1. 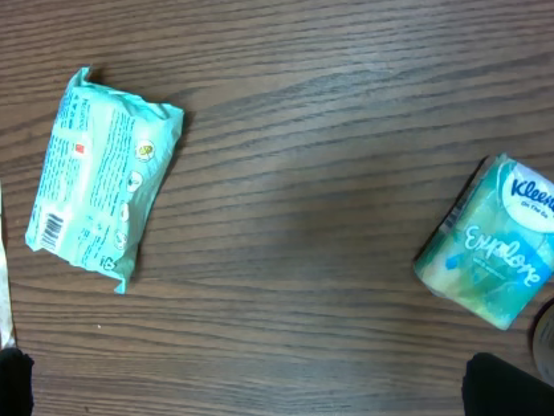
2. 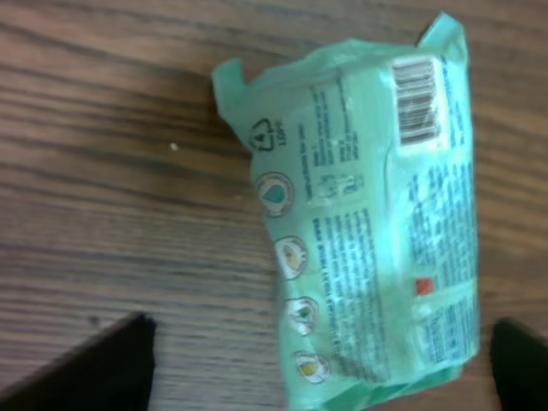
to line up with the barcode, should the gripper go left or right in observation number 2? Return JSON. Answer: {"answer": "right"}
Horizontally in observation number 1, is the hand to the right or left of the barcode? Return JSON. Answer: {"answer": "right"}
